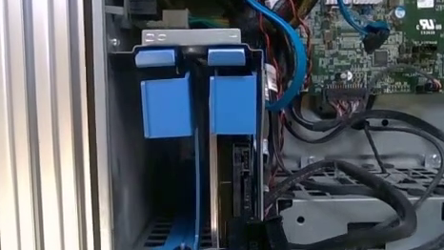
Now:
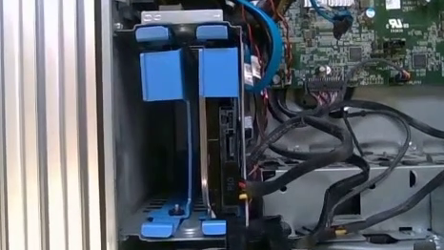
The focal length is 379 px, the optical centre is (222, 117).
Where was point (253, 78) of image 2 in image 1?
[269, 92]
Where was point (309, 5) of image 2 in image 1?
[331, 3]
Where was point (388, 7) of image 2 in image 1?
[419, 5]
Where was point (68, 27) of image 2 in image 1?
[59, 21]
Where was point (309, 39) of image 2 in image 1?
[329, 41]
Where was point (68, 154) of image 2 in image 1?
[62, 162]
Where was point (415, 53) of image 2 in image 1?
out of view
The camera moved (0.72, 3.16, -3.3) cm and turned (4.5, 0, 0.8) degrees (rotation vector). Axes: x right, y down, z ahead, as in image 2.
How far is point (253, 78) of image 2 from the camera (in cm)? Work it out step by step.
Match in image 1: (269, 92)
Lens distortion: small
Corrected for the turn = (269, 92) rotated by (-4.5, 0, -0.8) degrees = (269, 121)
Shift in y = 121 - 78 = 43 px
Pixels from centre = 121 - 117 = 4 px
Depth = (focal length * move down - pixels from centre * move ahead) / shift = (379 * 3.16 - 4 * (-3.3)) / 43 = (1197.64 - (-13.2)) / 43 = 1210.84 / 43 = 28.2 cm
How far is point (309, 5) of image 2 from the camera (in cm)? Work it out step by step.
Match in image 1: (331, 3)
Lens distortion: small
Corrected for the turn = (331, 3) rotated by (-4.5, 0, -0.8) degrees = (327, 33)
Shift in y = 33 - 5 = 28 px
Pixels from centre = 33 - 117 = -84 px
Depth = (focal length * move down - pixels from centre * move ahead) / shift = (379 * 3.16 - (-84) * (-3.3)) / 28 = (1197.64 - 277.2) / 28 = 920.44 / 28 = 32.9 cm
